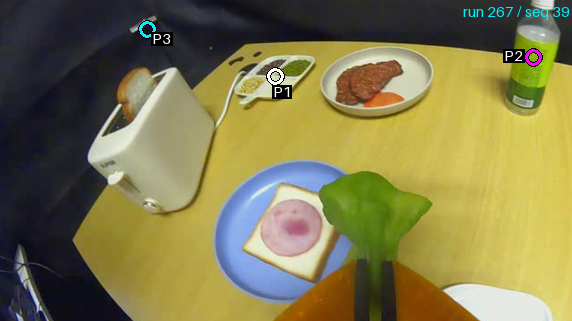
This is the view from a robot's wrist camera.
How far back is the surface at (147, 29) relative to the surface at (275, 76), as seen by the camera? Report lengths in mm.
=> 287 millimeters
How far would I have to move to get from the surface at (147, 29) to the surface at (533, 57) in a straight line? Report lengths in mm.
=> 1134 millimeters
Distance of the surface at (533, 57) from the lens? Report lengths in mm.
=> 257 millimeters
